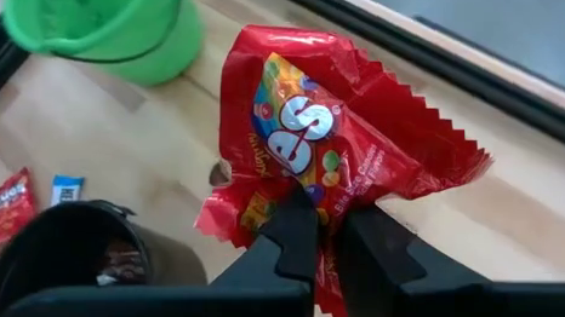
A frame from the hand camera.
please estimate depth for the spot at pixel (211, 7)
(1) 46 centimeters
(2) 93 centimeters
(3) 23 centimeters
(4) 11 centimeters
1
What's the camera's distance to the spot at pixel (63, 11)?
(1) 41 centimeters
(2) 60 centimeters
1
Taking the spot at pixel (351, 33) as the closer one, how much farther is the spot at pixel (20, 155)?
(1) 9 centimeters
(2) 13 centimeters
1
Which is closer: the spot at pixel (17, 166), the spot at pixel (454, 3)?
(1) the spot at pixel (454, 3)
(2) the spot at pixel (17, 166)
2
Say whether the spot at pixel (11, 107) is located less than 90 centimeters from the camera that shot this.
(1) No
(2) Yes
2
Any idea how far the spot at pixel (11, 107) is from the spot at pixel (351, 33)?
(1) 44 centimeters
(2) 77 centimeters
1
